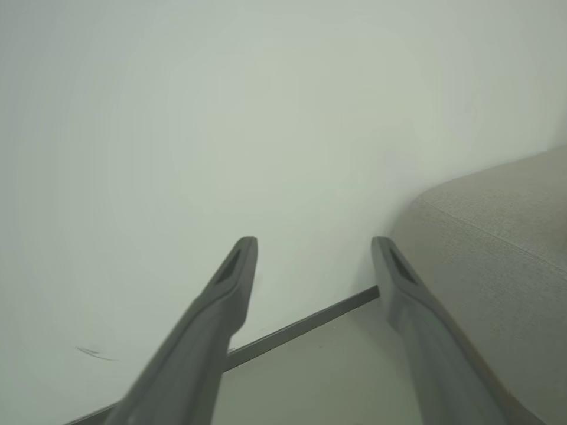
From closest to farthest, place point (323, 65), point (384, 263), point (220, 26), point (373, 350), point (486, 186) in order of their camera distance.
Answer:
point (384, 263) → point (220, 26) → point (323, 65) → point (486, 186) → point (373, 350)

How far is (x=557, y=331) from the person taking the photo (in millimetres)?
333

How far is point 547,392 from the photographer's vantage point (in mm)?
353

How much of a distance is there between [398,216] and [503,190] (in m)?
0.218

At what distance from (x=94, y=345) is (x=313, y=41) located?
21.55 inches

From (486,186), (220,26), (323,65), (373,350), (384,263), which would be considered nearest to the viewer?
(384,263)

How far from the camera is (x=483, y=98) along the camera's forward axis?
583 mm

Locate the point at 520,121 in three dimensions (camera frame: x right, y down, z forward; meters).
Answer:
(0.637, -0.247, 0.684)

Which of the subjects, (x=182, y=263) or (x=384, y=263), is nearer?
(x=384, y=263)

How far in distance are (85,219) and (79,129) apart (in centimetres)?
11.0

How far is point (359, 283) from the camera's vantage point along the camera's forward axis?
69.8 cm

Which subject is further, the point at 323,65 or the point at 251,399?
the point at 251,399

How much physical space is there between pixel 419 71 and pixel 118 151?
1.592ft

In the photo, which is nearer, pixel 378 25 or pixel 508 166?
pixel 378 25

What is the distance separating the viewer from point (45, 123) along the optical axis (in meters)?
0.316

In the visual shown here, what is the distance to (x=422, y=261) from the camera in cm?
52.8

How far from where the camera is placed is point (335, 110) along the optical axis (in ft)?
1.471

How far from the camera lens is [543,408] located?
0.363 metres

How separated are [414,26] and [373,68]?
0.328 feet

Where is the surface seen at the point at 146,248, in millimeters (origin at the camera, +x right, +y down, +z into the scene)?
(-188, 50, 427)

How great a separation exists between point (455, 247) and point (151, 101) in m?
0.500

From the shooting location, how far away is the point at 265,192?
466 mm

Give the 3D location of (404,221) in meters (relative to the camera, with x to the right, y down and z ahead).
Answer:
(0.256, 0.019, 0.580)
